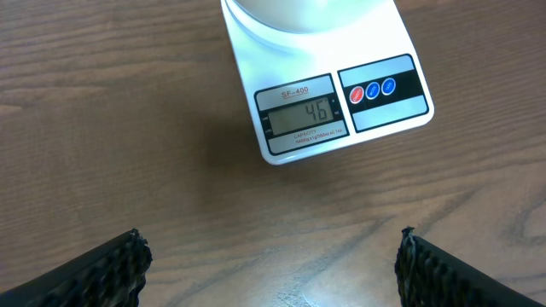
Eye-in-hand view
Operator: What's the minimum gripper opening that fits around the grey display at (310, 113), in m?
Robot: Roughly 0.019 m
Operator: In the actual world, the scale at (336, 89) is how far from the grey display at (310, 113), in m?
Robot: Roughly 0.031 m
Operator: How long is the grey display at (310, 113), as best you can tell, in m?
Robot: Roughly 0.051 m
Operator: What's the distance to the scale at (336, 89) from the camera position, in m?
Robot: Roughly 0.230 m
